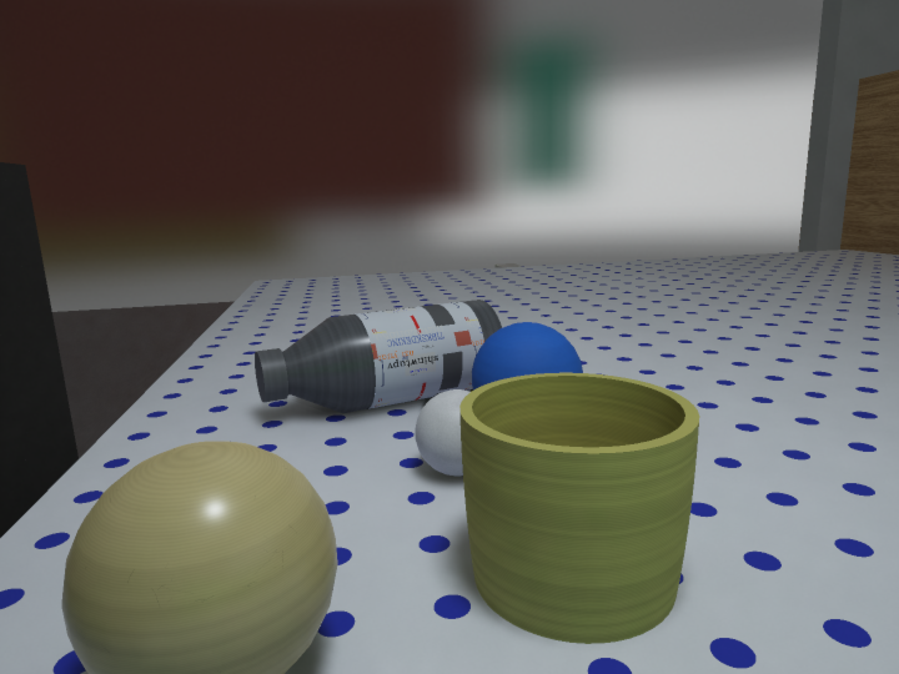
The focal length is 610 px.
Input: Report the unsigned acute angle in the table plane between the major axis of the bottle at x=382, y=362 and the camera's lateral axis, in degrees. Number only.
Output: 27
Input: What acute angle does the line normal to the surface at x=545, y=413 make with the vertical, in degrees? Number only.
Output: 89
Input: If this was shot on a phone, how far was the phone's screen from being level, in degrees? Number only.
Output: 77
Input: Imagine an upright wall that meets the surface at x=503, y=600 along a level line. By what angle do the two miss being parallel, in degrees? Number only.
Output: 6
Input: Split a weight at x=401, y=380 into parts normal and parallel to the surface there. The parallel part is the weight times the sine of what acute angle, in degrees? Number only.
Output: 76
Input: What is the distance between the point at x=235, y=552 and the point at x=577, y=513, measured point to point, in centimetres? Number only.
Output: 8.7
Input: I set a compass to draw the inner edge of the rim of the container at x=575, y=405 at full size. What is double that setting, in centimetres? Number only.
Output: 6.6
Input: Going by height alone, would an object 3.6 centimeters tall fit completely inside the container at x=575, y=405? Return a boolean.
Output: true
